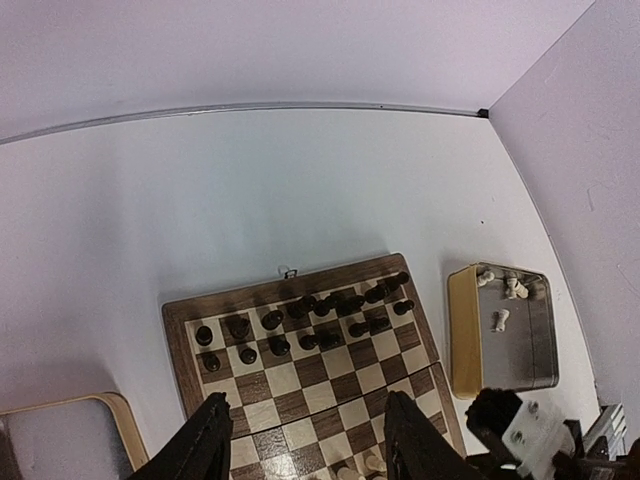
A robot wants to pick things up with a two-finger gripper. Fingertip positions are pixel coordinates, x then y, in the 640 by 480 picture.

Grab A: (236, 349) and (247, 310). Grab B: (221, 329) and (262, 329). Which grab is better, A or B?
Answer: A

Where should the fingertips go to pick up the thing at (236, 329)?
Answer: [[240, 304], [242, 355]]

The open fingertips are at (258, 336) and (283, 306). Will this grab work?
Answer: Yes

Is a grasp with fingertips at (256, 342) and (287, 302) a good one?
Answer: Yes

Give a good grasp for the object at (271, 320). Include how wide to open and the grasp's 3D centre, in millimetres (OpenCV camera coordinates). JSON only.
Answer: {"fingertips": [[259, 307], [282, 335]], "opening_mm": 36, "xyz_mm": [-39, 86, 328]}

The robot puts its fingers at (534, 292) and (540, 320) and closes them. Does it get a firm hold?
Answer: No

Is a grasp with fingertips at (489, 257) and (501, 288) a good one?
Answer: Yes

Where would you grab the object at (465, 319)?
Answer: [[499, 260], [501, 288]]

